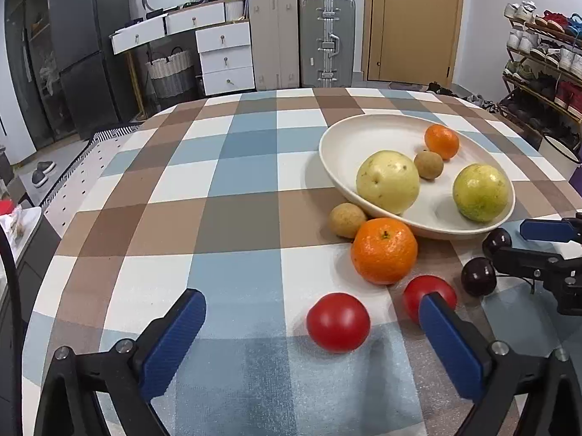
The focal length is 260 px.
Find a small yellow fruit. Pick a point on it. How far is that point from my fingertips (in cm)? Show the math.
Where the fingertips would meet: at (311, 284), depth ≈ 13.1 cm
Small yellow fruit: at (347, 218), depth ≈ 21.2 cm
Forward = object depth − fingertip depth = 21.2 − 13.1 = 8.1 cm
Right of the fingertips ≈ 3.0 cm
Down from the fingertips ≈ -3.4 cm
Distance = √(forward² + right² + down²) = √(8.1² + 3.0² + (-3.4)²) = 9.3 cm
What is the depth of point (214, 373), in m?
0.142
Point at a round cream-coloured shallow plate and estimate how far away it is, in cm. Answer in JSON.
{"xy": [347, 142], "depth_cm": 33.2}
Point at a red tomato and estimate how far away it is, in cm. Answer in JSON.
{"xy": [338, 321], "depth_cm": 14.1}
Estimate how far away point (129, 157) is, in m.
0.347
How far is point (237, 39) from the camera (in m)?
1.703
